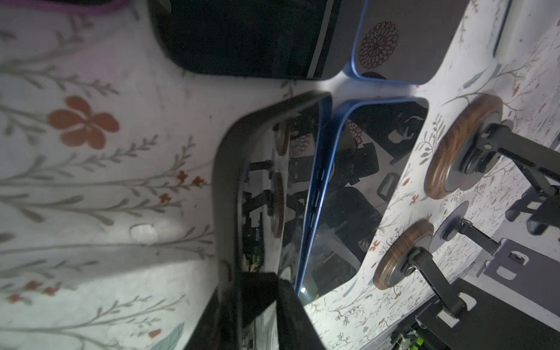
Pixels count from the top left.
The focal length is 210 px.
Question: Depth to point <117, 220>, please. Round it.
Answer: 3 inches

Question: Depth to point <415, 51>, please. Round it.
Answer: 4 inches

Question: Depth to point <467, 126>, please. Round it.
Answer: 7 inches

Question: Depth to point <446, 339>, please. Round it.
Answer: 9 inches

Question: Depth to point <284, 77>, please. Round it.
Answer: 3 inches

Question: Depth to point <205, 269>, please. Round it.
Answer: 4 inches

